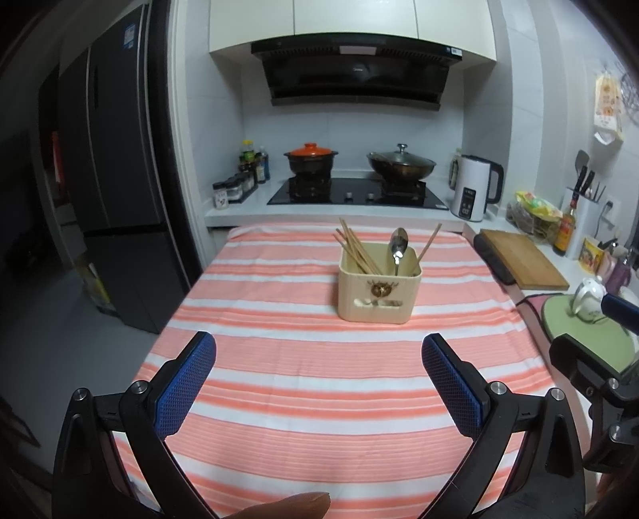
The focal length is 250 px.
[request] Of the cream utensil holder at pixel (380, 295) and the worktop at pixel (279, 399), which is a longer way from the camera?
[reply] the cream utensil holder
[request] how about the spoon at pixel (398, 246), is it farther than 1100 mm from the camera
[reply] no
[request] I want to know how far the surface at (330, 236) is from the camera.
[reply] approx. 839 mm
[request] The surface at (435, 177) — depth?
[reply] approx. 1290 mm
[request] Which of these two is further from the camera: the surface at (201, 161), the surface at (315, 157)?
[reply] the surface at (315, 157)
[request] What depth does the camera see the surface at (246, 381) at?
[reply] approx. 395 mm
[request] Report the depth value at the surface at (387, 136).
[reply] approx. 1208 mm
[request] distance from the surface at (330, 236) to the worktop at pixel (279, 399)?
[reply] approx. 581 mm
